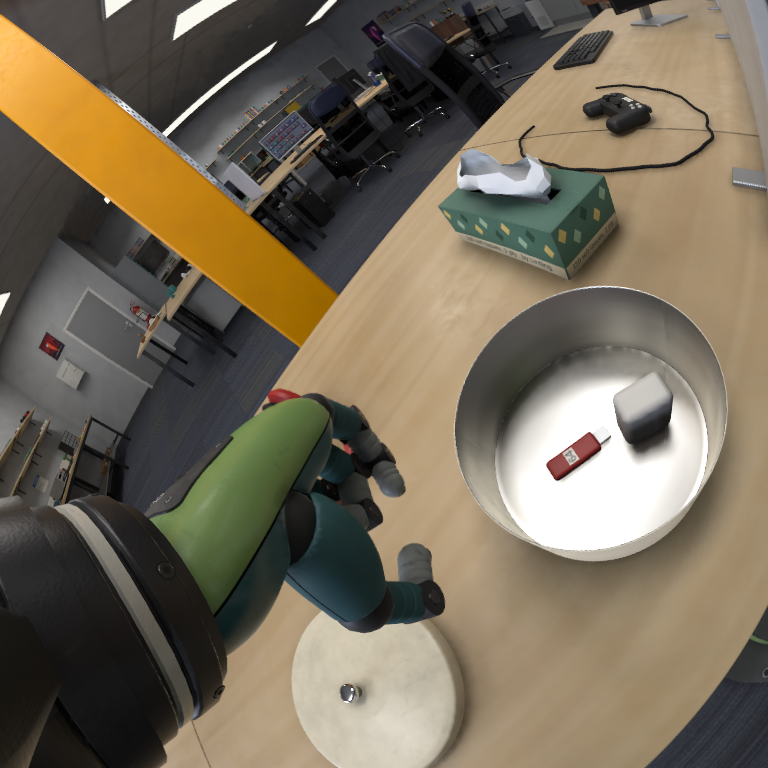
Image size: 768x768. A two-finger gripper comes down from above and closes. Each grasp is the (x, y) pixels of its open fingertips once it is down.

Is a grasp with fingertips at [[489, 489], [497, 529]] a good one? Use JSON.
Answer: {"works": false, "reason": "finger_hits_object"}

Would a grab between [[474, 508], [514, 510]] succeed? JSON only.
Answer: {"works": false, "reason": "slips"}

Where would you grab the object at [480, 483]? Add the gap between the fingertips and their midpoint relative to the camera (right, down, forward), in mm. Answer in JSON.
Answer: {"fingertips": [[470, 510], [503, 486]], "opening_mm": 30, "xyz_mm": [76, 85, 249]}

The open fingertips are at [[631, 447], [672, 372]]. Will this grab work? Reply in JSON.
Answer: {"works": false, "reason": "blocked"}

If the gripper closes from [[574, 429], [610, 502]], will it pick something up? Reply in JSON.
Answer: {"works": false, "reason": "misses"}

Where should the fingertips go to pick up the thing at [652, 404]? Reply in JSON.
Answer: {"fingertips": [[608, 429], [680, 406]]}

